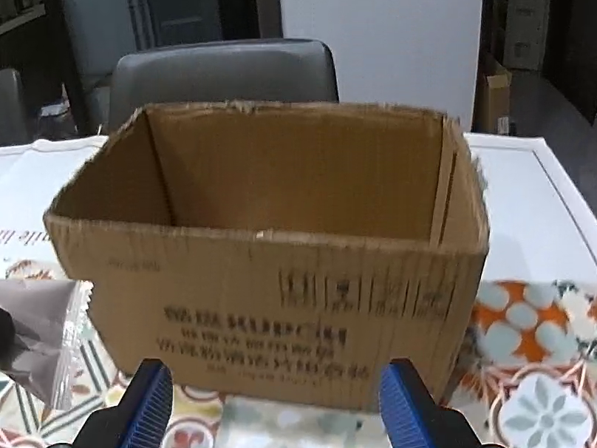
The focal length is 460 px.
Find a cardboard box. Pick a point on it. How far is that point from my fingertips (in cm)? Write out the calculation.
Where the fingertips would meet: at (279, 370), depth ≈ 12.9 cm
Cardboard box: at (275, 250), depth ≈ 20.3 cm
Forward = object depth - fingertip depth = 20.3 - 12.9 = 7.4 cm
Right of the fingertips ≈ -0.2 cm
Down from the fingertips ≈ -3.4 cm
Distance = sqrt(forward^2 + right^2 + down^2) = sqrt(7.4^2 + (-0.2)^2 + (-3.4)^2) = 8.1 cm
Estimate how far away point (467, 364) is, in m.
0.31
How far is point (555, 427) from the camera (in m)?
0.25
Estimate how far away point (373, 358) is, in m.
0.24
